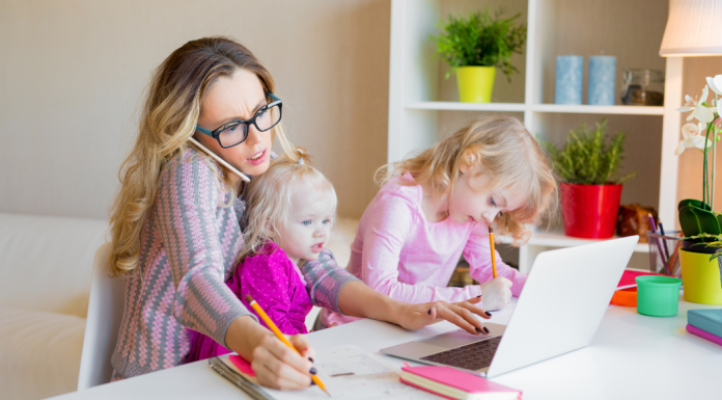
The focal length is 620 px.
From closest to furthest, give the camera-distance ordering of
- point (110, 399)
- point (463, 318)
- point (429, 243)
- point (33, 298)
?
point (110, 399) < point (463, 318) < point (429, 243) < point (33, 298)

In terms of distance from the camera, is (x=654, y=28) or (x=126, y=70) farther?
(x=126, y=70)

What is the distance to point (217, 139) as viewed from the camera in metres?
1.12

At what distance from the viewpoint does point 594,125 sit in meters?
2.31

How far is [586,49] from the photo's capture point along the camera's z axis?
2.30m

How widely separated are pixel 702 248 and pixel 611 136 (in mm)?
1159

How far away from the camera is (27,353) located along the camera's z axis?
2018mm

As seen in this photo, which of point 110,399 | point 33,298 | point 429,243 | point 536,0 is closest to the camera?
point 110,399

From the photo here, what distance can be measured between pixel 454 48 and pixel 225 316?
159 centimetres

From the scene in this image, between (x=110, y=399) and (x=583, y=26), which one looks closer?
(x=110, y=399)

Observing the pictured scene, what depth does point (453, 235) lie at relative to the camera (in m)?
1.54

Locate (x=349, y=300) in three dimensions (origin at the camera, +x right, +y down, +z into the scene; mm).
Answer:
(-23, 193, 1189)

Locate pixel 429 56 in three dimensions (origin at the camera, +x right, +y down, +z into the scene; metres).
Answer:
(0.26, -0.54, 2.32)

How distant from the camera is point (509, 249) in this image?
231cm

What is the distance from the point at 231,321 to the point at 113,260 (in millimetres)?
475

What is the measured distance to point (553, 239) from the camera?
2.06m

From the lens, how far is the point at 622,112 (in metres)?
1.95

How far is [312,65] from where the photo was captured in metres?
2.54

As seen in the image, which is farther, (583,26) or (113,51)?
(113,51)

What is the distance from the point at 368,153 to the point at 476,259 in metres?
1.02

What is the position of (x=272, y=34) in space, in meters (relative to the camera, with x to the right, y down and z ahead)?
(-0.37, -0.68, 2.56)

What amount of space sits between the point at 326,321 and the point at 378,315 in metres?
0.38

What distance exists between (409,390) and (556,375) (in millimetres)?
235
